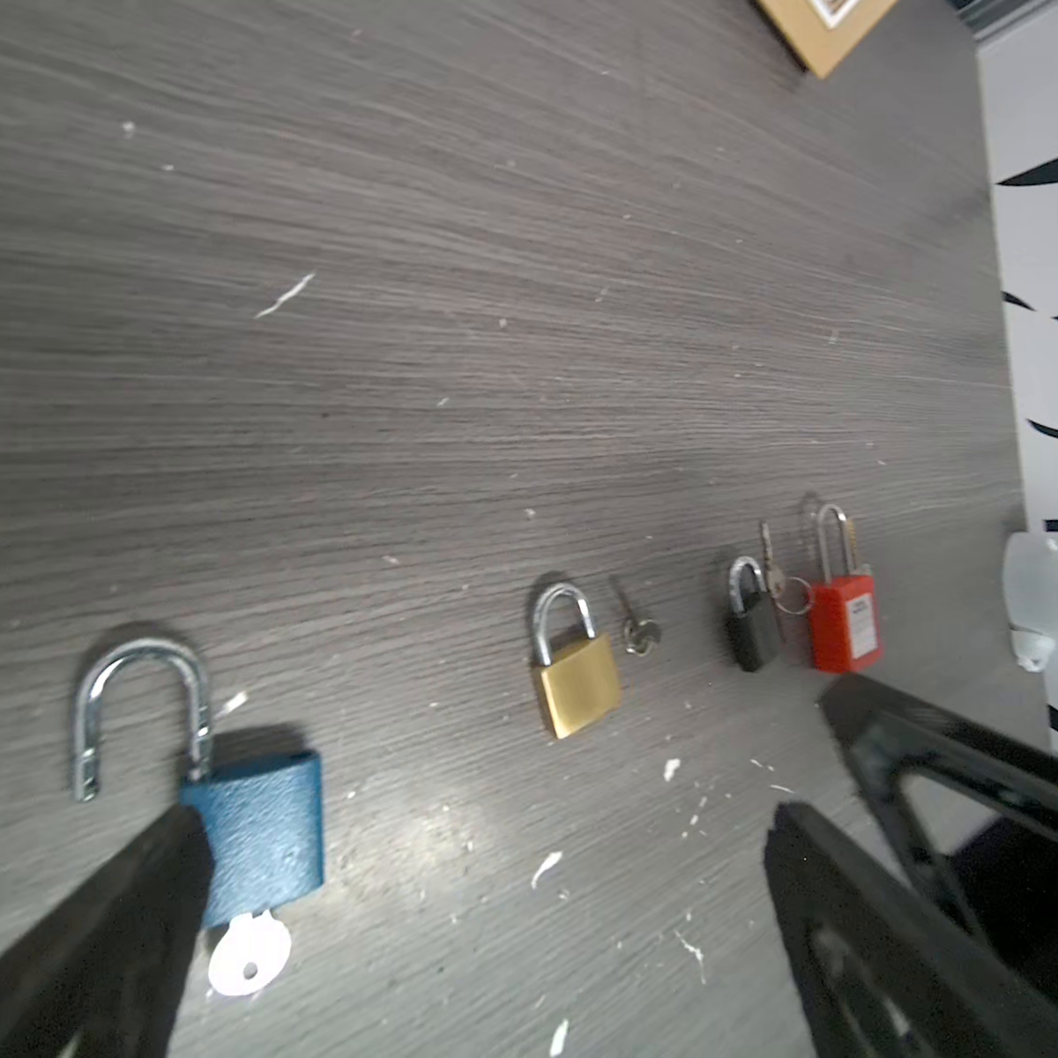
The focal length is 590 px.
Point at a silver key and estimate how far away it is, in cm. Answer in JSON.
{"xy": [247, 953], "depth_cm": 16.2}
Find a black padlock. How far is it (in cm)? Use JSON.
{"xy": [751, 631], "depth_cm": 29.0}
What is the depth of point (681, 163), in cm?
30.3
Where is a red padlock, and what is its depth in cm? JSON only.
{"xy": [848, 622], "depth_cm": 32.3}
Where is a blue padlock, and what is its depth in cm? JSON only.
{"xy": [266, 825], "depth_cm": 16.1}
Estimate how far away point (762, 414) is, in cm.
32.7
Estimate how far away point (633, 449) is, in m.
0.269
